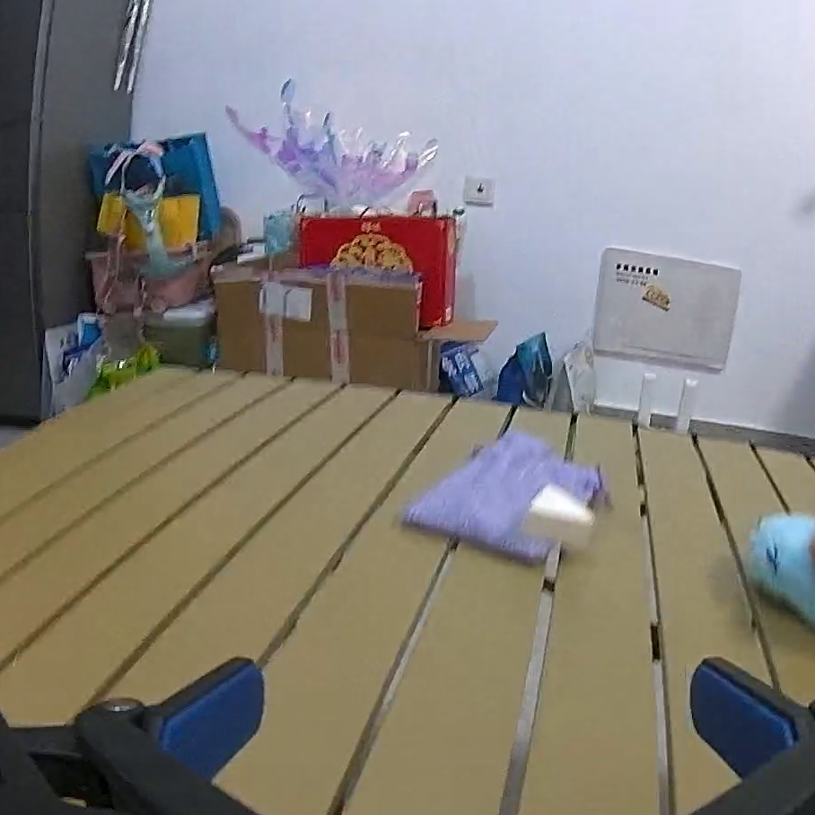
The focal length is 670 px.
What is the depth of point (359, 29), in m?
1.72
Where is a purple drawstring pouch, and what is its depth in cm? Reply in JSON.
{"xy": [484, 497], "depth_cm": 43.7}
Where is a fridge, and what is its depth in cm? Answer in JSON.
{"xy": [27, 170], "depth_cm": 146.0}
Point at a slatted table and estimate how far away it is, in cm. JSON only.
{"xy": [170, 530], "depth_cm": 39.2}
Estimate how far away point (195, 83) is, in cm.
183.3
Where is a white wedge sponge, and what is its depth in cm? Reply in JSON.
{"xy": [561, 517], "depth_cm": 39.4}
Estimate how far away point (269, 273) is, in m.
1.45
